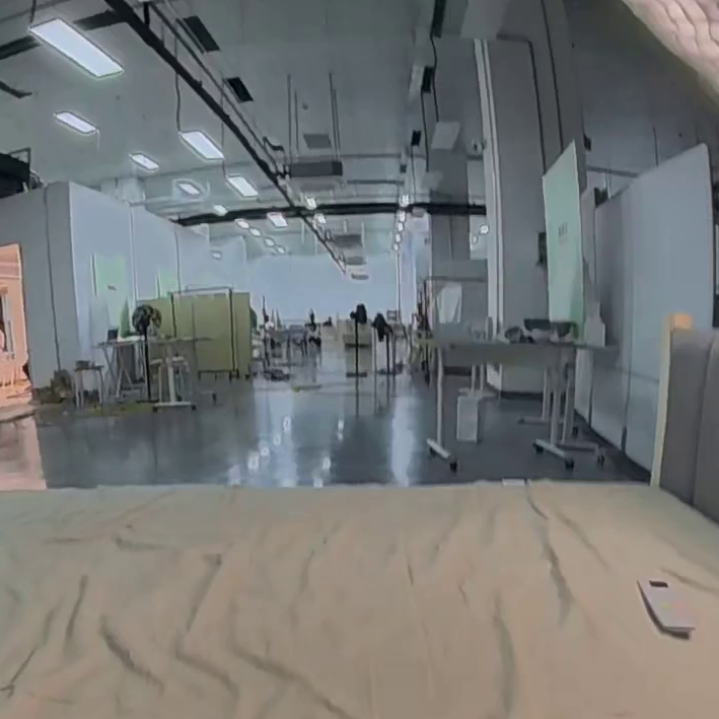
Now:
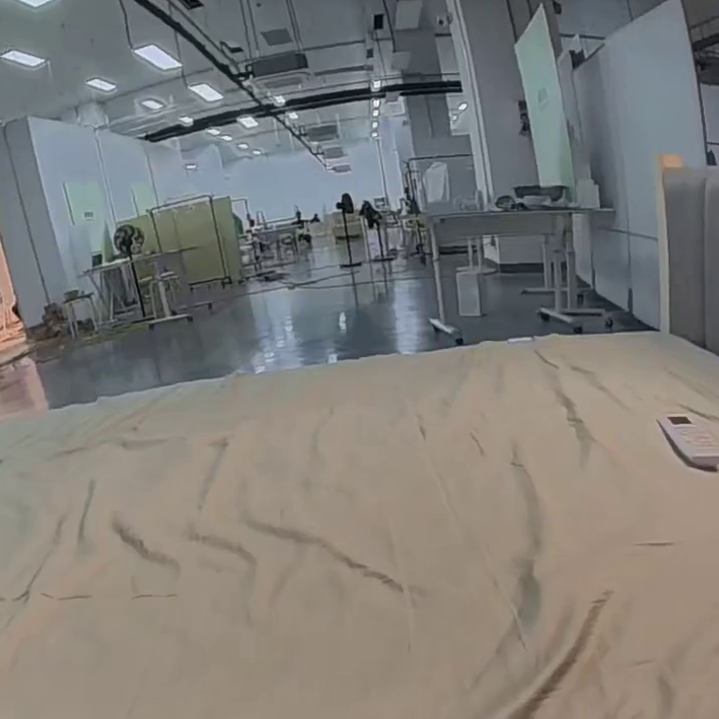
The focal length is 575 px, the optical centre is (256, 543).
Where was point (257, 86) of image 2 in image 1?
[291, 186]
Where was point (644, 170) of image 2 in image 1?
[652, 319]
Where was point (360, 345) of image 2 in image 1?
[355, 458]
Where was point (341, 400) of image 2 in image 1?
[335, 529]
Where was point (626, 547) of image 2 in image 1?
[592, 714]
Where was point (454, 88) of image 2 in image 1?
[479, 212]
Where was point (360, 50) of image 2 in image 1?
[394, 164]
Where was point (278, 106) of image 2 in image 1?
[308, 209]
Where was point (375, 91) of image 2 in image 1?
[403, 206]
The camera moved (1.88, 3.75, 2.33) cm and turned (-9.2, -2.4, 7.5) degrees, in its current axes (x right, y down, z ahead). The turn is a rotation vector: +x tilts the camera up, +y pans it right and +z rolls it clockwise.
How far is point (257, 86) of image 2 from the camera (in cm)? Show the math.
Same point in image 1: (291, 186)
Lens distortion: too large to triangulate
Estimated depth ≈ 586.0 cm
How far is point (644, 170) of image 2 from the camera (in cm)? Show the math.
Same point in image 1: (652, 319)
Lens distortion: too large to triangulate
Estimated depth ≈ 224.2 cm
